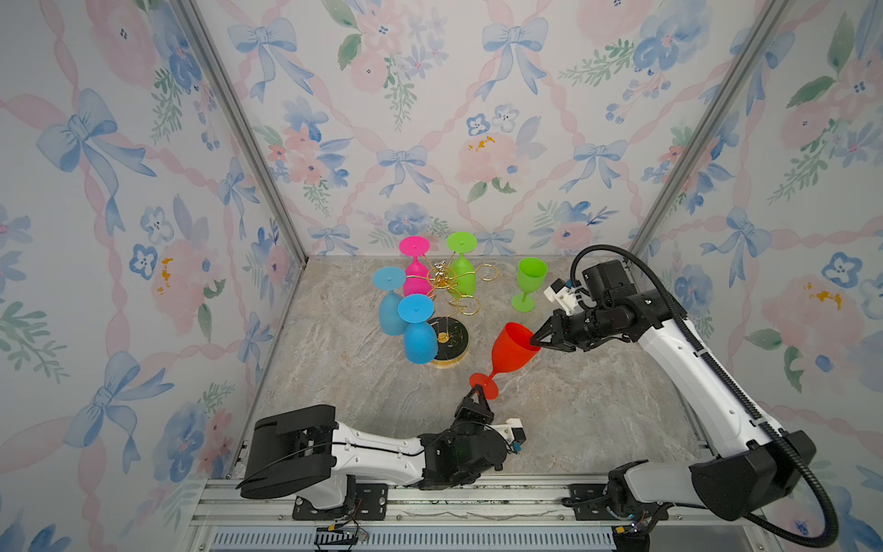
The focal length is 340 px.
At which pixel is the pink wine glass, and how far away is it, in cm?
(418, 279), 77.5 cm
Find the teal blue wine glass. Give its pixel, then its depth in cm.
(390, 279), 77.3 cm
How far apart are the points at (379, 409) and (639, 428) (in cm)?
66.1
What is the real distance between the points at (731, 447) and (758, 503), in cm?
8.8
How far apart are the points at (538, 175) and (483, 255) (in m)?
0.352
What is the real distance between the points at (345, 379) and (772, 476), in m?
0.855
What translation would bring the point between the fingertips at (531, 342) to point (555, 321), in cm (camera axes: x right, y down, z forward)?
3.2, -5.0, -5.7
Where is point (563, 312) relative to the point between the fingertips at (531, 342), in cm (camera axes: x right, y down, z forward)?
4.3, -6.8, -7.0
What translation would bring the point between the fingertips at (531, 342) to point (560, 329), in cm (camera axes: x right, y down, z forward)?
2.9, -3.8, -9.6
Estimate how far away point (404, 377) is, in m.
0.947
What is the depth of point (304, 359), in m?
0.983
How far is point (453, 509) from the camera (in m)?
0.753
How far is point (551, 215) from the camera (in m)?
1.140
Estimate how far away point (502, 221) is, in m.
1.156
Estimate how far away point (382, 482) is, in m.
0.504
